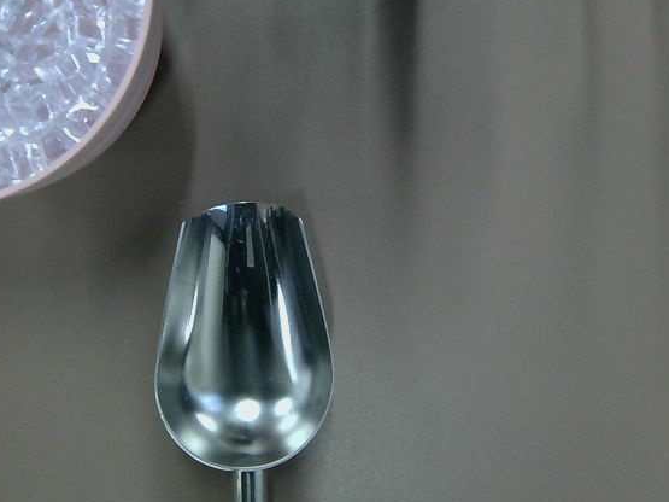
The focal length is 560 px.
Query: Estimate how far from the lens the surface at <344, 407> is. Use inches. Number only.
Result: 13.5
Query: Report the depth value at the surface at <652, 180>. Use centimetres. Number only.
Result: 33.7
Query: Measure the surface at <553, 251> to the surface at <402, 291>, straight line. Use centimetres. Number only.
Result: 9.4
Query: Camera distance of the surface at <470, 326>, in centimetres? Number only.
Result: 34.0
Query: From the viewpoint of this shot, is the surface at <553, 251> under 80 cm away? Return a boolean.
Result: true
